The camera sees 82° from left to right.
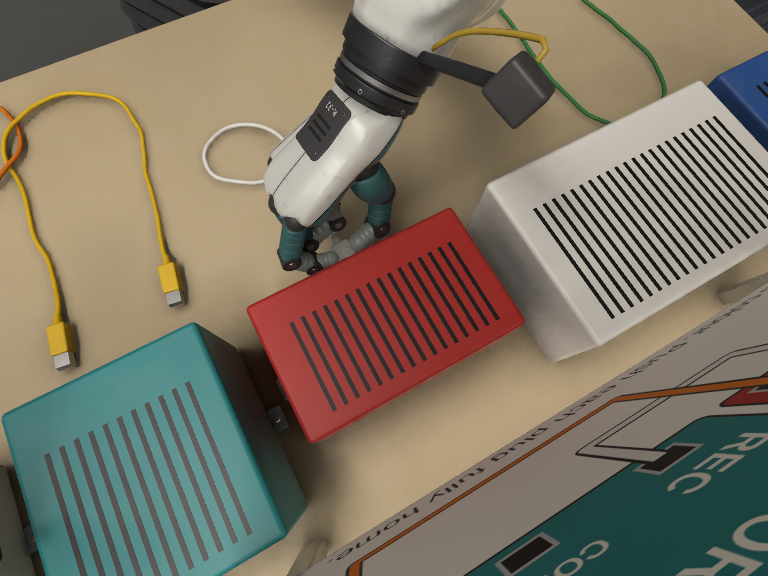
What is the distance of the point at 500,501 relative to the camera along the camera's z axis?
0.158 metres

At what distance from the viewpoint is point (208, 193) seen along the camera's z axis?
0.438 meters

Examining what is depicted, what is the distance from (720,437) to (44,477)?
1.104 feet

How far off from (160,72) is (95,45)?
1352 millimetres

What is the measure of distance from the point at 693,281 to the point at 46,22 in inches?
71.33

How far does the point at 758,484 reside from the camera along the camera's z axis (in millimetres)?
84

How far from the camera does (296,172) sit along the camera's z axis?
29.4cm

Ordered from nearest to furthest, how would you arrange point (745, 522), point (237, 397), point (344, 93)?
point (745, 522), point (344, 93), point (237, 397)

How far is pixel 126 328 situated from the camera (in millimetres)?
393

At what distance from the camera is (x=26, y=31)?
52.59 inches

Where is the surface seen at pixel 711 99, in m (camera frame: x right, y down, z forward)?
(0.286, -0.165, 0.382)

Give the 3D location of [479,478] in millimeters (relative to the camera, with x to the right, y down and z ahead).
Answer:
(45, 90, 207)

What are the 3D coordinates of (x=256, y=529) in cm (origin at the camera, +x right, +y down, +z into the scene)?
(-7.6, 14.3, 25.9)

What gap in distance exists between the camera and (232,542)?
25.7cm

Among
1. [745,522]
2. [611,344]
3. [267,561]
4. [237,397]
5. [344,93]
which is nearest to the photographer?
[745,522]

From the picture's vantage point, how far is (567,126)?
0.478m

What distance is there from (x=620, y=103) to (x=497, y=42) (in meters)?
0.156

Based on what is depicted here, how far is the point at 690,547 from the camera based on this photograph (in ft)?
0.253

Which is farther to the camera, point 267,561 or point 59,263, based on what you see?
point 59,263

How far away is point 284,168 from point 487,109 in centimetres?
28.0

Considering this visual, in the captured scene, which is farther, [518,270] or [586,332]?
[518,270]

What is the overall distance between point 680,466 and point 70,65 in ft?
2.061

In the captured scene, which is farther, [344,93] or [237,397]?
[237,397]
